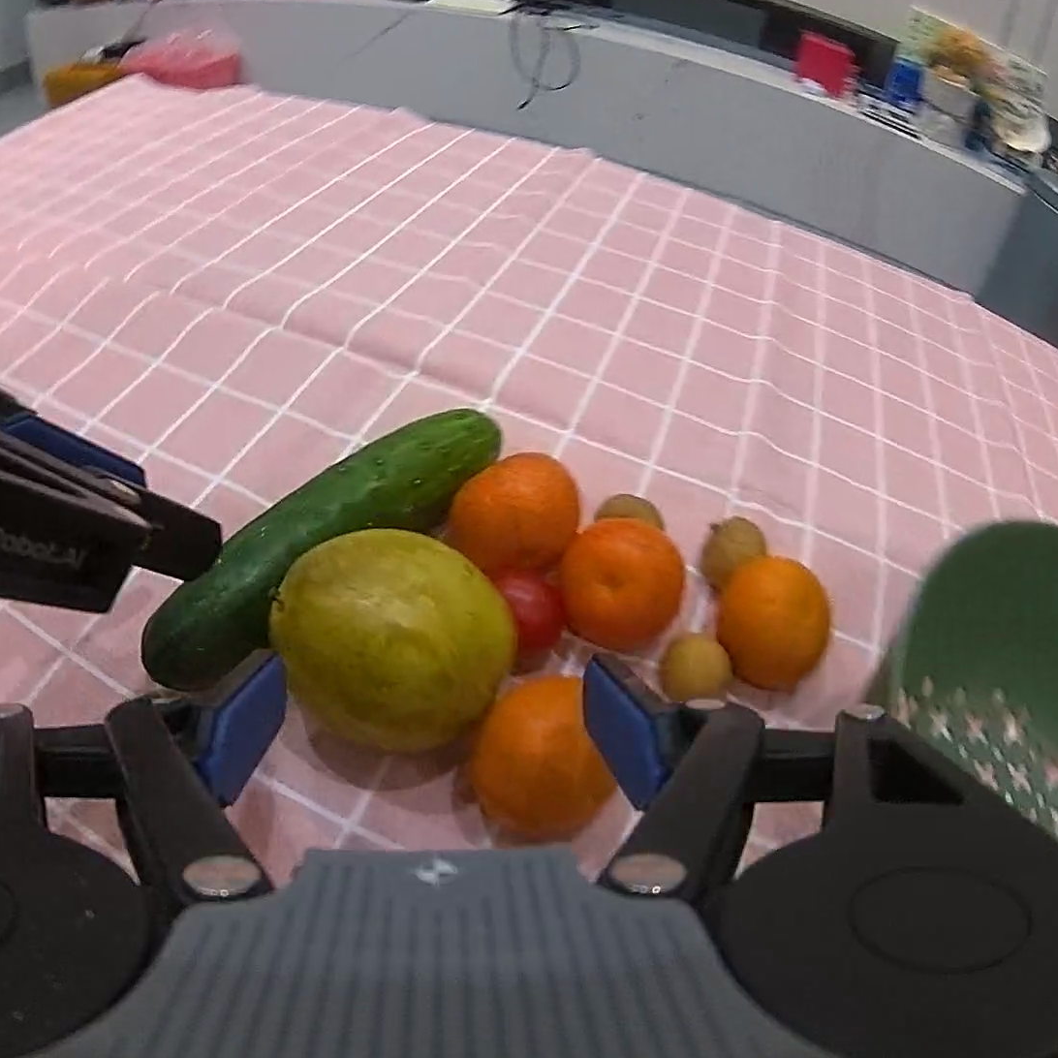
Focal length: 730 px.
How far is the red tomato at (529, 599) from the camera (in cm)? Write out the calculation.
True span: about 2.7 cm
Opposite edges: (520, 572), (548, 649)
Apparent span = sqrt((548 - 520)^2 + (649 - 572)^2) = 82 px
Distance = focal length * true span / apparent span = 730 * 2.7 / 82 = 24.0 cm
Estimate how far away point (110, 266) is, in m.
0.402
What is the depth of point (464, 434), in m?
0.270
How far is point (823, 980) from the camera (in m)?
0.040
